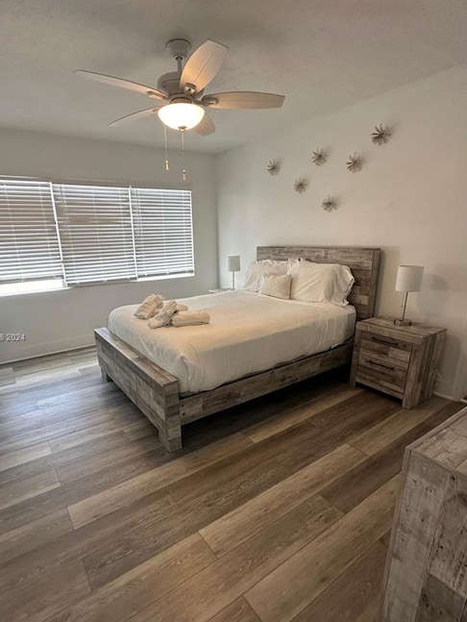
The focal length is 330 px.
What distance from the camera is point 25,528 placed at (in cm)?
156

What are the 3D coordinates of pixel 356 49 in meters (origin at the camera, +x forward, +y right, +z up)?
(2.44, 0.80, 1.73)

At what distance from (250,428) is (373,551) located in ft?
3.71

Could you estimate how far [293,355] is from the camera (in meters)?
2.80

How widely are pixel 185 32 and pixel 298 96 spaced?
1423 millimetres

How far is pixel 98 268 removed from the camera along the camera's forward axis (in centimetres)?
438

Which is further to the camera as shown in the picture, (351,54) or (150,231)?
(150,231)

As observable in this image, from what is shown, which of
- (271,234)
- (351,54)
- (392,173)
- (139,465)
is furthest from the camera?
(271,234)

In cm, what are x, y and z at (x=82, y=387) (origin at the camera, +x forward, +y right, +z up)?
(315, -155, -80)

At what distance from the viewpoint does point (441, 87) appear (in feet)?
9.42

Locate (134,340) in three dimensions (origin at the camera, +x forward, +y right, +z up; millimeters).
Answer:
(2679, -849, -265)

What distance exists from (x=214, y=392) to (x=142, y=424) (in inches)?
27.0

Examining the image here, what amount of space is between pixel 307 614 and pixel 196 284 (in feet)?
15.0

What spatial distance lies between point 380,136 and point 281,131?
134 cm

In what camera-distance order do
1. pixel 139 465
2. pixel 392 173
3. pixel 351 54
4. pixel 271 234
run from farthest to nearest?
pixel 271 234, pixel 392 173, pixel 351 54, pixel 139 465

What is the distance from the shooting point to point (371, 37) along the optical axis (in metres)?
2.31

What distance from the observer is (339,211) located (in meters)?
3.71

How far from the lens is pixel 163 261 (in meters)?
5.00

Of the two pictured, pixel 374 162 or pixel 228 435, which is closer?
pixel 228 435

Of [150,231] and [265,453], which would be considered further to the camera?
[150,231]

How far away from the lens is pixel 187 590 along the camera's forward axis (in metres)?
1.30

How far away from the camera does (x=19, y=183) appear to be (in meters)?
3.72

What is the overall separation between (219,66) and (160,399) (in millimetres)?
2002
